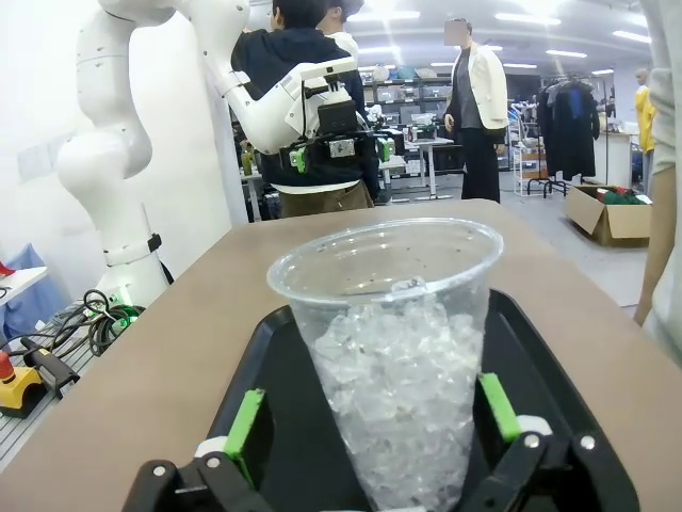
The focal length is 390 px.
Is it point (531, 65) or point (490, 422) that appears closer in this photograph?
point (490, 422)

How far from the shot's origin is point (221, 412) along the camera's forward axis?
0.265m

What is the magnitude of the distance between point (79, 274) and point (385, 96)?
184.33 inches

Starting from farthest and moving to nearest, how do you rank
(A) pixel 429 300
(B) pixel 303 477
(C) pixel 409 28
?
(C) pixel 409 28
(B) pixel 303 477
(A) pixel 429 300

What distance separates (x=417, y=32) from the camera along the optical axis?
5.074 meters

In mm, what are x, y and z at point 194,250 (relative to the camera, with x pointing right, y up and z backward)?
(-684, 83, -1695)

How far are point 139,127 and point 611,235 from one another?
318.3 centimetres

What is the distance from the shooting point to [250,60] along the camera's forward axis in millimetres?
1074

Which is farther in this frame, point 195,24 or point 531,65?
point 531,65

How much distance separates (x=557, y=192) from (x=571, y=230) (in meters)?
1.559

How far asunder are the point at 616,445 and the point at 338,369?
212 mm

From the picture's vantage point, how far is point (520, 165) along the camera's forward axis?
14.315 feet

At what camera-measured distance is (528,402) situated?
0.250 meters

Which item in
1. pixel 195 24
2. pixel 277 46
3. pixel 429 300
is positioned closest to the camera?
pixel 429 300

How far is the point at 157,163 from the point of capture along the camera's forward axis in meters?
1.557

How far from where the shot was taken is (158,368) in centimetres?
35.6

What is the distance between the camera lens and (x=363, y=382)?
0.434 ft

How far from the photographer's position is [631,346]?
277 millimetres

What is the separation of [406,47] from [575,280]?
5939 mm

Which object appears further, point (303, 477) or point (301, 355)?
point (301, 355)

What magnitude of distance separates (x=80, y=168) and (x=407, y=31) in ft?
18.901

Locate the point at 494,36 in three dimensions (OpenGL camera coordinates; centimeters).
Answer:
(247.2, 371.0, -501.7)

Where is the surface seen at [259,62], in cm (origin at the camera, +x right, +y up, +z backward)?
(-25.8, 64.9, -107.2)
